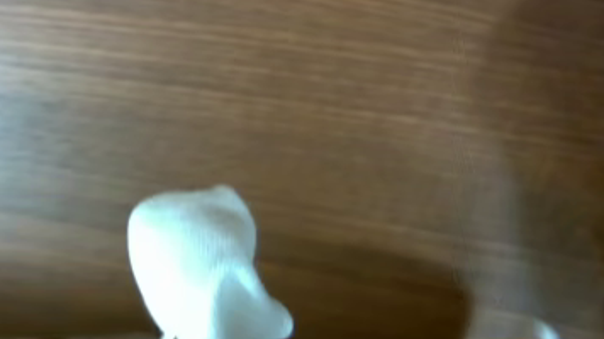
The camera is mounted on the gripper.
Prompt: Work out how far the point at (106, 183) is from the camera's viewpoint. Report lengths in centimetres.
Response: 22.6 centimetres

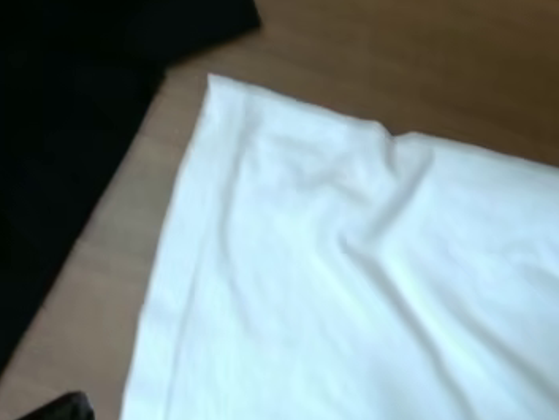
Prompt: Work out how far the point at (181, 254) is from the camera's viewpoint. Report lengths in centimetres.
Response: 31.5 centimetres

